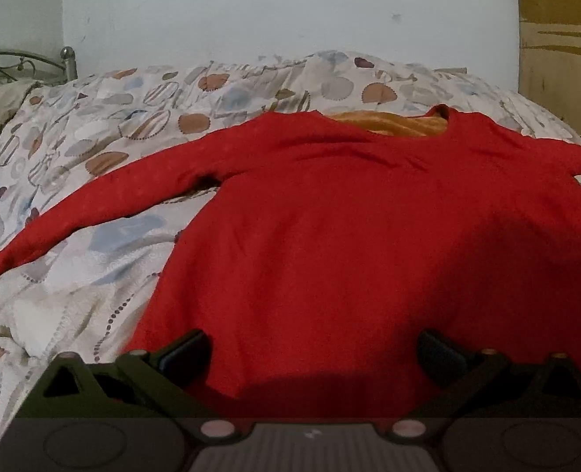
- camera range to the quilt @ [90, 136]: 16.4 inches.
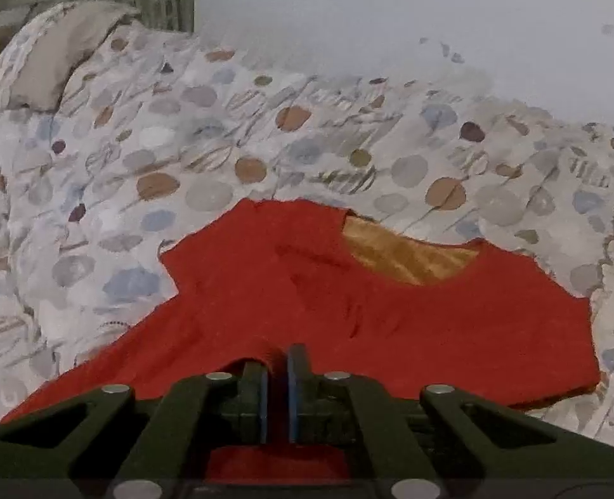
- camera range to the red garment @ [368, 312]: 18.4 inches.
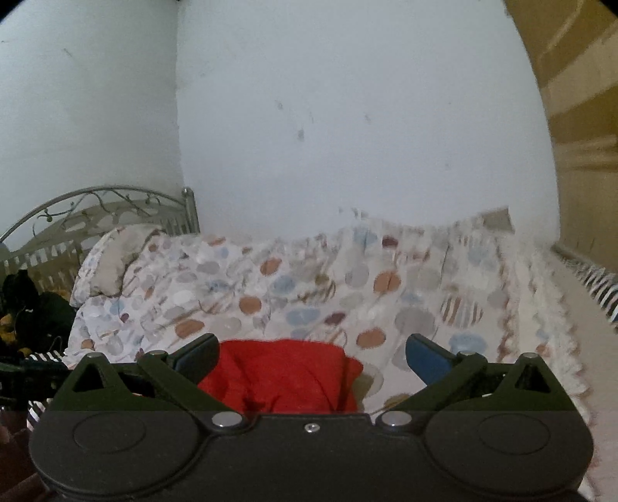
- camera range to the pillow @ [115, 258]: 33.2 inches.
